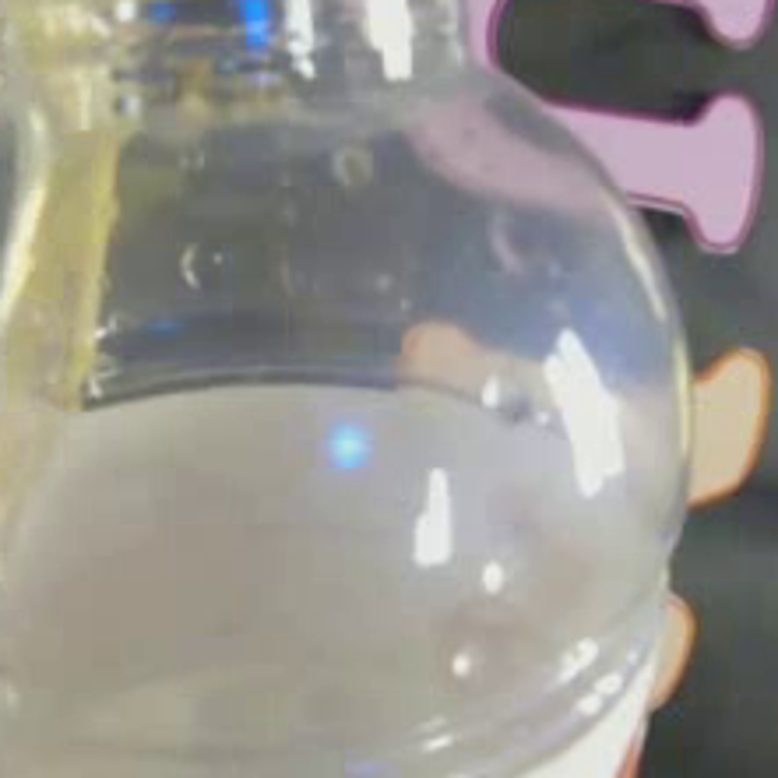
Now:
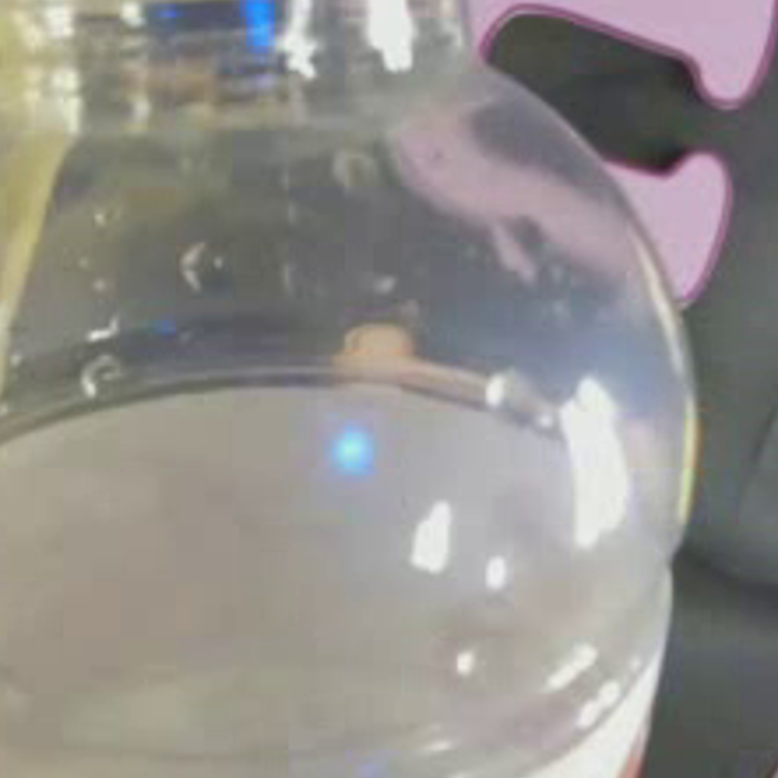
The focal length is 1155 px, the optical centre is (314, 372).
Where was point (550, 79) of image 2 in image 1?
[555, 50]
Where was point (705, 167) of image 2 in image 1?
[732, 108]
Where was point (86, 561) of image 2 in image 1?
moved
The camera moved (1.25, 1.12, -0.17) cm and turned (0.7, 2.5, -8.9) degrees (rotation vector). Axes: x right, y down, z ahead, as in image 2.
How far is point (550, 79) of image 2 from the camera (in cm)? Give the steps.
Match in image 1: (555, 50)
Lens distortion: too large to triangulate
Estimated depth ~ 82.5 cm
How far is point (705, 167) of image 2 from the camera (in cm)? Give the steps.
Match in image 1: (732, 108)
Lens distortion: too large to triangulate
Estimated depth ~ 86.9 cm
